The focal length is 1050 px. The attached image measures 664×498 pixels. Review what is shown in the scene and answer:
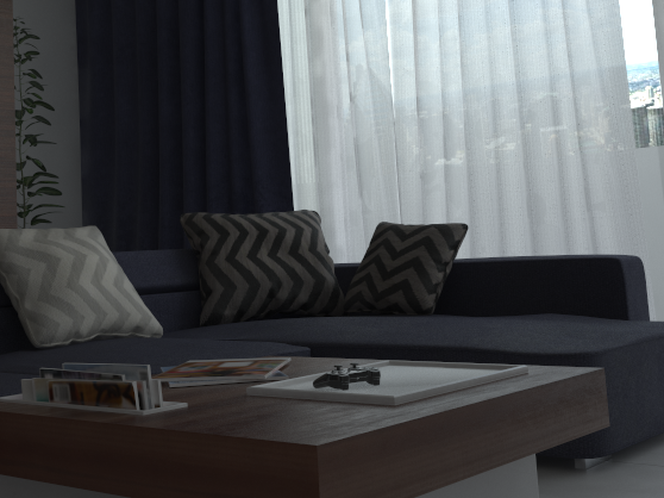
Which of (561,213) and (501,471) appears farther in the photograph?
(561,213)

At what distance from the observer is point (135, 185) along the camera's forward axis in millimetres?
5843

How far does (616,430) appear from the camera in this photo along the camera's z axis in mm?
2761

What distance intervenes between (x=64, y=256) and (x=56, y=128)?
285cm

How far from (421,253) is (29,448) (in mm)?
2304

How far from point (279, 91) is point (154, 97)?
3.07ft

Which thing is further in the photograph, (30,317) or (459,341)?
(30,317)

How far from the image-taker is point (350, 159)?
4985 mm

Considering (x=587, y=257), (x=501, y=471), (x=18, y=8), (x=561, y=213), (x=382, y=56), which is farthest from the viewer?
(x=18, y=8)

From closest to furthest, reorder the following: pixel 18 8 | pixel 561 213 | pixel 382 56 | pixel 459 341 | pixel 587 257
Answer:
pixel 459 341 → pixel 587 257 → pixel 561 213 → pixel 382 56 → pixel 18 8

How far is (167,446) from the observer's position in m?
1.48

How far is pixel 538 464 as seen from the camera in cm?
284

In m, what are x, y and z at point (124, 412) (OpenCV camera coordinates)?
(-0.32, 0.25, 1.65)

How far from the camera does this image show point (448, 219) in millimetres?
4631

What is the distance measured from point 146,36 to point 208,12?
0.53 meters

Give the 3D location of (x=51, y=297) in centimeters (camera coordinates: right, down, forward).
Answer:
(-86, 15, 322)

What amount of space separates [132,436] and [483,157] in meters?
3.22

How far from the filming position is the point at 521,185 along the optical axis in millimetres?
4461

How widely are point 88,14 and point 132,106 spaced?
661 millimetres

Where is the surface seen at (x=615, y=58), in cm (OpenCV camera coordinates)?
(111, -74, 414)

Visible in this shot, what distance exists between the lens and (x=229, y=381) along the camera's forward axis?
6.41ft

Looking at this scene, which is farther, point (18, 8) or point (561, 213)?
point (18, 8)

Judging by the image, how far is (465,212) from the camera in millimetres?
4637
